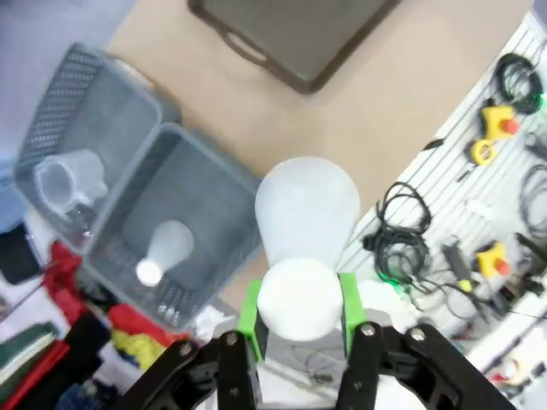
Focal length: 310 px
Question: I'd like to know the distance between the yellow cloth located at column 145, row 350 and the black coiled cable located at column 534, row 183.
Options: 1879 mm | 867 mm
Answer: 1879 mm

